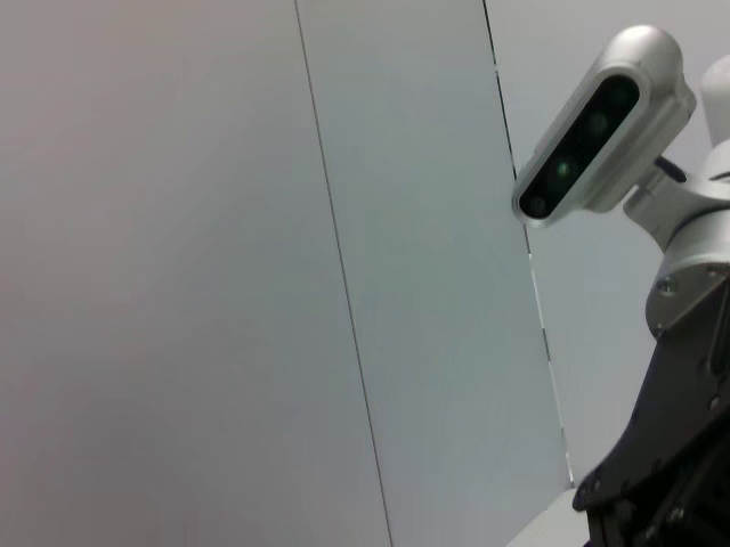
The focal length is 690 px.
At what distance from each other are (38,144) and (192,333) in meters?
0.16

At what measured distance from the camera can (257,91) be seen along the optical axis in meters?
0.59

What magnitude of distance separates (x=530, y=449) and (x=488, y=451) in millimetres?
105

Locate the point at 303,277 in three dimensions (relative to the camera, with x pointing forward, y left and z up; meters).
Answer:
(0.597, 0.046, -0.001)

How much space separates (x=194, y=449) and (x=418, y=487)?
0.27 meters

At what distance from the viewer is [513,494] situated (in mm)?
817

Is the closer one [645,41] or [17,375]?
[645,41]

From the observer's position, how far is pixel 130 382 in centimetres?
45.5

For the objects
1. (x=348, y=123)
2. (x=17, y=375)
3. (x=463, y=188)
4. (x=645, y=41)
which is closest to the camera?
(x=645, y=41)

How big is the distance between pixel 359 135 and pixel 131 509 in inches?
15.98

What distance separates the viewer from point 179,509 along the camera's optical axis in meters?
0.47

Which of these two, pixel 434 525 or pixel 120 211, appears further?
pixel 434 525

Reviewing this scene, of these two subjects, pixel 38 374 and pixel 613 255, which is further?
pixel 613 255

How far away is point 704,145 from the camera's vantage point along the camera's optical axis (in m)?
0.81

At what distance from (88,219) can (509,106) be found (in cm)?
64.8

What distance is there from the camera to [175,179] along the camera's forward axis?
50.7 cm

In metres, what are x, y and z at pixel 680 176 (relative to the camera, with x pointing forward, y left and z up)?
(0.353, -0.162, 0.051)

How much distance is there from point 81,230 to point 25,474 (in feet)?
0.49

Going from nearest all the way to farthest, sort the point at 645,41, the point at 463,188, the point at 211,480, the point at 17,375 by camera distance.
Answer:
the point at 645,41, the point at 17,375, the point at 211,480, the point at 463,188

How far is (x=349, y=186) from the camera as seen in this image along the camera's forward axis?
2.182ft

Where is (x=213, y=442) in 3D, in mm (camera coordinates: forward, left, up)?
(497, 102, -119)

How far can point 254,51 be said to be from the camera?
591mm

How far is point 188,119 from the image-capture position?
52.5cm
